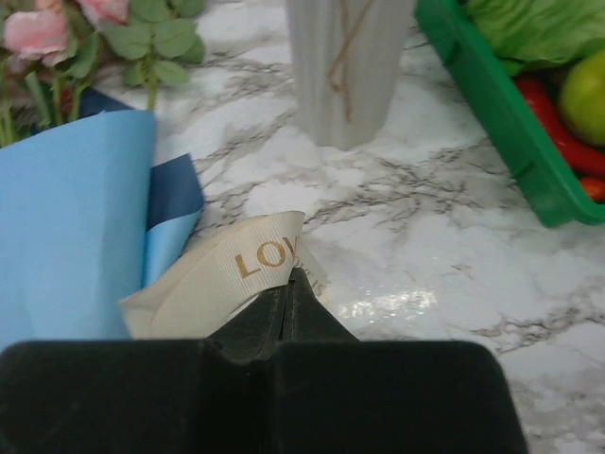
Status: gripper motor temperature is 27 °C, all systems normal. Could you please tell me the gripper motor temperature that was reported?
The reported gripper motor temperature is 27 °C.
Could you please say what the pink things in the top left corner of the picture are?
They are pink flowers that look like roses.
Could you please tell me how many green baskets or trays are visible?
There is one green basket.
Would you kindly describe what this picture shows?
A dark gripper is at a cream ribbon with gold lettering on a marbled white surface, with blue wrapping and pink flowers to the left, a pale container at the top, and a green basket of produce to the right.
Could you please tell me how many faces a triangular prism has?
Five faces
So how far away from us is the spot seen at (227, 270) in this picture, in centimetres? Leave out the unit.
14.2
